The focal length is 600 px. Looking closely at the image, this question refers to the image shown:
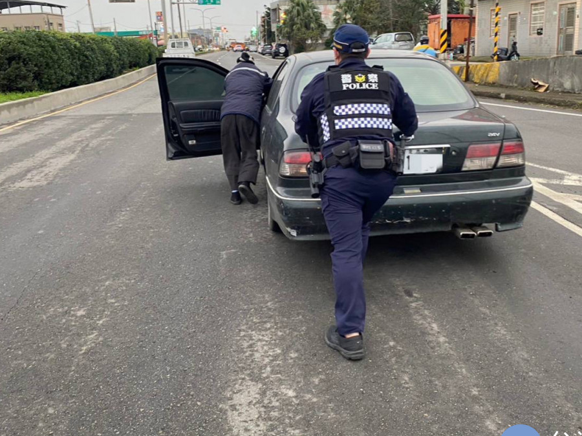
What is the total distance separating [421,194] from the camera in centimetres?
394

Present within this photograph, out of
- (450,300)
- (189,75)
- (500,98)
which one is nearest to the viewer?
(450,300)

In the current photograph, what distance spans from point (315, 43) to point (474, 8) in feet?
160

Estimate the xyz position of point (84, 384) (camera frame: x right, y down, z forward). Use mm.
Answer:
(-1018, 818, 3041)

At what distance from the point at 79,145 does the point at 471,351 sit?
8352 millimetres

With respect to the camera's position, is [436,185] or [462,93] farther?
[462,93]

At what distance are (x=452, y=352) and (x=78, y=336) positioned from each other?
210cm

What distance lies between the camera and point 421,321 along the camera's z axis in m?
3.54

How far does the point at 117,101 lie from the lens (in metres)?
18.4

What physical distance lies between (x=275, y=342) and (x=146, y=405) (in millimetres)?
806

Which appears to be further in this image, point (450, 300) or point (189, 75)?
point (189, 75)

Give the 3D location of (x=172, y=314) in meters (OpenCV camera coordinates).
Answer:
(-0.72, 0.59, 3.71)

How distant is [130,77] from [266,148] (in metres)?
25.1

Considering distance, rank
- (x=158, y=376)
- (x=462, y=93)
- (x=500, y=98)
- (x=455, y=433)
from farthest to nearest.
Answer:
(x=500, y=98) > (x=462, y=93) > (x=158, y=376) > (x=455, y=433)

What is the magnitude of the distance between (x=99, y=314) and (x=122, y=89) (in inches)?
858

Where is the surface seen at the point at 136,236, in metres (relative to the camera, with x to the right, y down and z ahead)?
(-1.32, 0.16, 5.20)

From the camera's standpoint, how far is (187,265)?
4.51 meters

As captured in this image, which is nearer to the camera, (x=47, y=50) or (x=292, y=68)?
(x=292, y=68)

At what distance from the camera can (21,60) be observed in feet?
54.7

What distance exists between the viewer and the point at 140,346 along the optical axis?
132 inches

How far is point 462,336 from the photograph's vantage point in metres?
3.35

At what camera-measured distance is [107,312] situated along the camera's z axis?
3.79 m

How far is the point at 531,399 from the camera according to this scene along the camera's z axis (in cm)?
276
